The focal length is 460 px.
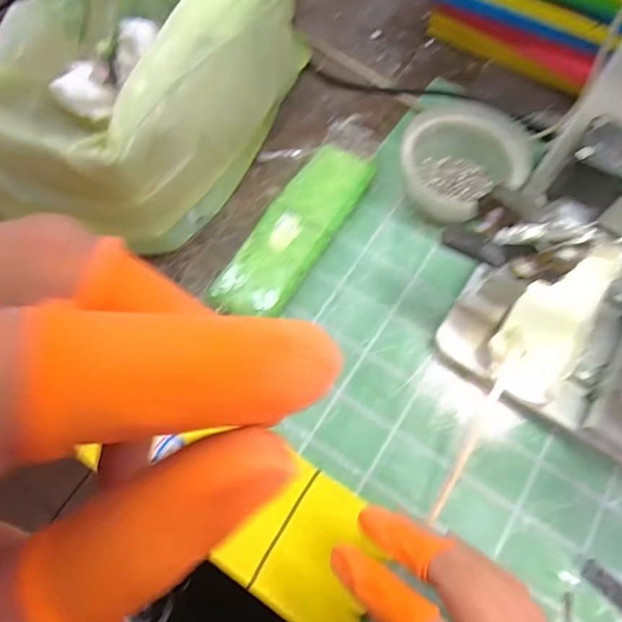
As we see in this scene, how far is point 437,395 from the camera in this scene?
1.130 ft

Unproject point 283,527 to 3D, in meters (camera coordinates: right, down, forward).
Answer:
(-0.018, 0.139, 0.298)

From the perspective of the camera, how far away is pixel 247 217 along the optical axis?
0.39 m

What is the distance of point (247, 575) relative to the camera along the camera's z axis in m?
0.28

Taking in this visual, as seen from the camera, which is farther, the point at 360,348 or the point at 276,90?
the point at 276,90

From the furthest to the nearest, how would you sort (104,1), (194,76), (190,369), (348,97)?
(348,97)
(104,1)
(194,76)
(190,369)

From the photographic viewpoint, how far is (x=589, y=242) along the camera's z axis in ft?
0.74

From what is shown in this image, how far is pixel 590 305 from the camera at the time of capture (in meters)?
0.33

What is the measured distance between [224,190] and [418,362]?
221 mm

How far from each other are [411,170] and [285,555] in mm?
296

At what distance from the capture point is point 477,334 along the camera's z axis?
33.6cm

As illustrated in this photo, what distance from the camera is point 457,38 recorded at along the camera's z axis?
1.584 feet

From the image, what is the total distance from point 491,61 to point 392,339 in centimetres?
31.9

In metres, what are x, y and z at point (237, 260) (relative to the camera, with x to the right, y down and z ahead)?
(-0.059, -0.040, 0.370)

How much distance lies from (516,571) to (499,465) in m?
0.07

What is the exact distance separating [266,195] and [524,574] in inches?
13.31

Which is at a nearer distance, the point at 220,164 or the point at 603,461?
the point at 603,461

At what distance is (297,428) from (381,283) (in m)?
0.14

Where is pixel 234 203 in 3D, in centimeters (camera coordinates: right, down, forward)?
(-6.6, -9.4, 40.2)

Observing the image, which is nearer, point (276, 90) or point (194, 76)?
point (194, 76)

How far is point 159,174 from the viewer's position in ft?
1.08

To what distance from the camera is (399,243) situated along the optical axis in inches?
15.50

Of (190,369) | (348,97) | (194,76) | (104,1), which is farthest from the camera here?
(348,97)
